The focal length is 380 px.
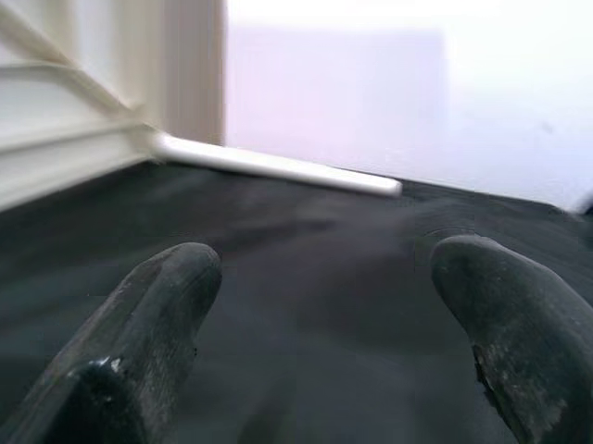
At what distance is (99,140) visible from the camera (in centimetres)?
43.1

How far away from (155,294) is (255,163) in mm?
442

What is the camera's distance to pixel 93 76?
0.405 meters

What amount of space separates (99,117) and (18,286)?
0.821 ft

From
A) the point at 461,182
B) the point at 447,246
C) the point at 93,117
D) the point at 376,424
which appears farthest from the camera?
the point at 461,182

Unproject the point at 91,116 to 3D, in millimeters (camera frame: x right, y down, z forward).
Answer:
(-226, -112, 412)

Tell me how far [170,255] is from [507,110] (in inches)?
22.90

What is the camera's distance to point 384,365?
0.662 ft

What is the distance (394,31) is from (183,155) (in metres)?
0.353

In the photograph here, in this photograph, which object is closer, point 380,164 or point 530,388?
point 530,388

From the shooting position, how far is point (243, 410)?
6.69 inches

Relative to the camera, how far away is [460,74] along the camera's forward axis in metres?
0.538

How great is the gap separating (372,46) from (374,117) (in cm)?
10.2

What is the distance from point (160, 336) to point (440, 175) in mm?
576

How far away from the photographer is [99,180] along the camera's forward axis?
1.487 feet

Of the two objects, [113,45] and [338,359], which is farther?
[113,45]

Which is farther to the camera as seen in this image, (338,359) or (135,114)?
(135,114)

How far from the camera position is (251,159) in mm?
504

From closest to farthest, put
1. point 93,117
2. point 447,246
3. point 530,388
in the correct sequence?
point 530,388 → point 447,246 → point 93,117

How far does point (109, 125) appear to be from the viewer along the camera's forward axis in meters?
0.443

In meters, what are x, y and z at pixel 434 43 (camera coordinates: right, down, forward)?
(0.198, -0.250, 0.534)

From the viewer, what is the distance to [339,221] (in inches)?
15.56

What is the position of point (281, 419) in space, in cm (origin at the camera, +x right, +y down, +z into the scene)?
(-0.7, 9.1, 16.7)
